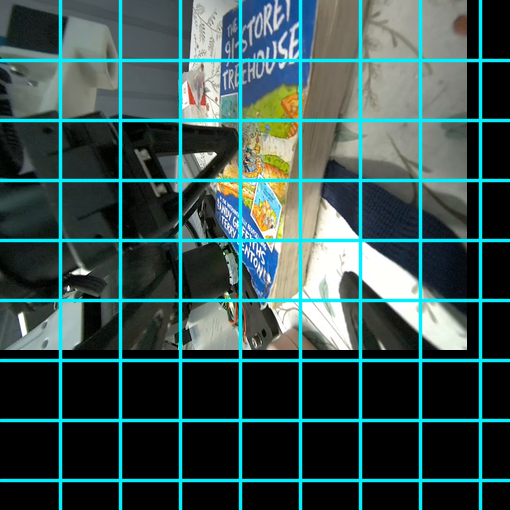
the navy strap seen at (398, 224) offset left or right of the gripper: Right 66 millimeters
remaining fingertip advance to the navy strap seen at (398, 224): 10 millimeters
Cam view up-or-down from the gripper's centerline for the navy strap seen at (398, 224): Up
